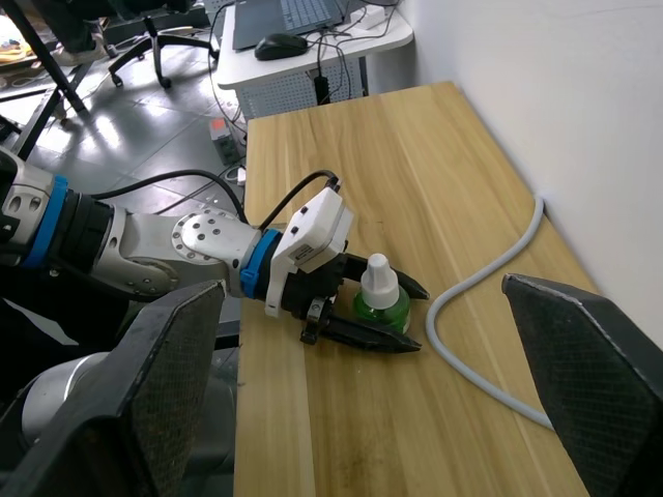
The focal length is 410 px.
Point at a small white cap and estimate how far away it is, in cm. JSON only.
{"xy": [380, 290], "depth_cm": 30.8}
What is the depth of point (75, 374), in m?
0.328
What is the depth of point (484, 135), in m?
0.480
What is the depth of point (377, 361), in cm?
30.8
